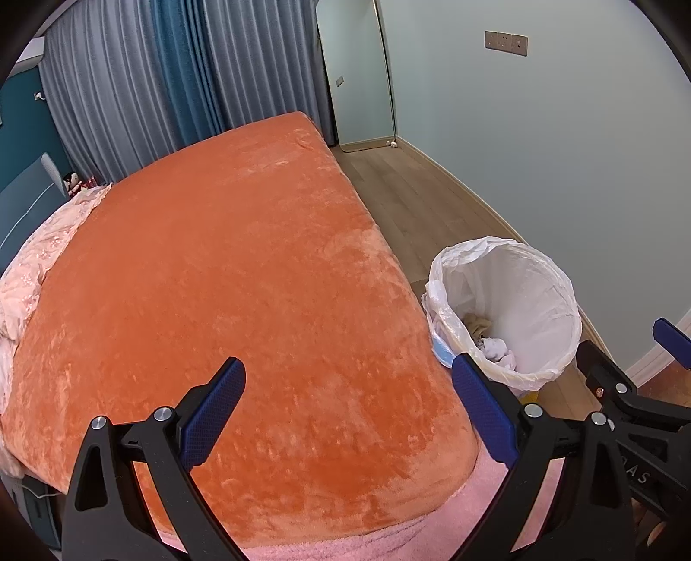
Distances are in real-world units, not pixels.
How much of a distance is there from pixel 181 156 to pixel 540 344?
5.561ft

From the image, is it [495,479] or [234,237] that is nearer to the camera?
[495,479]

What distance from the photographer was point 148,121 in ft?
4.42

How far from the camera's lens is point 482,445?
25.3 centimetres

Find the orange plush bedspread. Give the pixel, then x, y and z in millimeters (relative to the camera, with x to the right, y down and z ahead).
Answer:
(216, 268), at (-258, -25, 483)

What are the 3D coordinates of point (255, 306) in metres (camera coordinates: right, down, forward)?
(-0.145, 0.041, 0.406)

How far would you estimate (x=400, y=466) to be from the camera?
233 mm

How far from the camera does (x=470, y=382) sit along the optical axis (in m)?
0.09

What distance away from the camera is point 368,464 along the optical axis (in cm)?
23.8

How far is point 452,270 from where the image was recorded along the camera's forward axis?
37.2 cm

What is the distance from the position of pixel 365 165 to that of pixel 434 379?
175.2 centimetres

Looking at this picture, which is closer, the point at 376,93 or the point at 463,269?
the point at 463,269

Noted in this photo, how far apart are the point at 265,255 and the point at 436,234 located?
949 mm

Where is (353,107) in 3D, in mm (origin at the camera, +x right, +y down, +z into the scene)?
(58, -1389, 1814)

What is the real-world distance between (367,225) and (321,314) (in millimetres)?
229

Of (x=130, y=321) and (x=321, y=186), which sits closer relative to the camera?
(x=130, y=321)

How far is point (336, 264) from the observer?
0.45 meters

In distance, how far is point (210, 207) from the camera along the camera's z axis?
0.66 m
